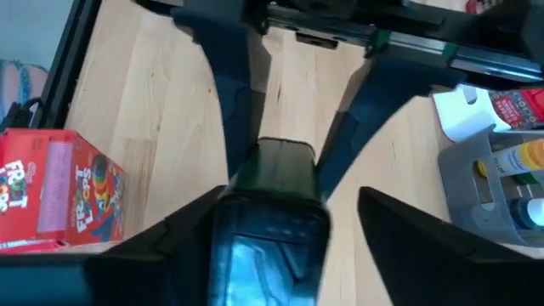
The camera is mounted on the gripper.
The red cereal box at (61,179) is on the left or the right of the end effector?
Left
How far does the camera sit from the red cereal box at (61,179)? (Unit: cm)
16.8 cm
